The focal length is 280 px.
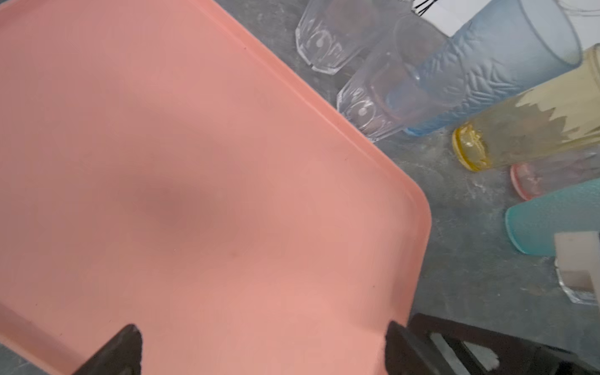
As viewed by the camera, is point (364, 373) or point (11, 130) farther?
point (364, 373)

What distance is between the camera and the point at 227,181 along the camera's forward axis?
0.745 ft

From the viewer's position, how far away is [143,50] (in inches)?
8.62

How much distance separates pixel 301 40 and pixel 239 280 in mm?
232

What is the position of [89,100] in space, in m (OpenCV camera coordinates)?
(-0.156, -0.060, 0.189)

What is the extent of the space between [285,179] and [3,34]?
0.23 m

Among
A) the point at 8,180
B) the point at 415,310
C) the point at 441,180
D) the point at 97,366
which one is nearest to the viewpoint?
the point at 97,366

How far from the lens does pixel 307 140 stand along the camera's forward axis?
27.7 centimetres

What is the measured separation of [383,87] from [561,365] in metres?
0.20

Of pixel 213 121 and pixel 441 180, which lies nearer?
pixel 213 121

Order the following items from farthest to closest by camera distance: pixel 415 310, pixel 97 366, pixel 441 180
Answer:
1. pixel 441 180
2. pixel 415 310
3. pixel 97 366

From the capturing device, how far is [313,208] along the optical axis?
10.20 inches

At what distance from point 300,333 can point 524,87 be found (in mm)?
270

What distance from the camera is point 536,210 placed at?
394 mm

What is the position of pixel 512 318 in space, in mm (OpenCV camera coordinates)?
(231, 135, 352)

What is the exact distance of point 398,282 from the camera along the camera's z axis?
28.5cm

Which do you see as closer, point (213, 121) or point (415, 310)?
point (213, 121)

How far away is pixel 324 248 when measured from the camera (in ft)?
0.83

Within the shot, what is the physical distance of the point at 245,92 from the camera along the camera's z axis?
0.26 m

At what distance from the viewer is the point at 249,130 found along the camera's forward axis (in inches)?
9.84

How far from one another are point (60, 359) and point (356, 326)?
21.0 centimetres

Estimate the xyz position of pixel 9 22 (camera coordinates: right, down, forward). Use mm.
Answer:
(-210, -112, 175)

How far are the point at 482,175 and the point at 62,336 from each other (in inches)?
18.37
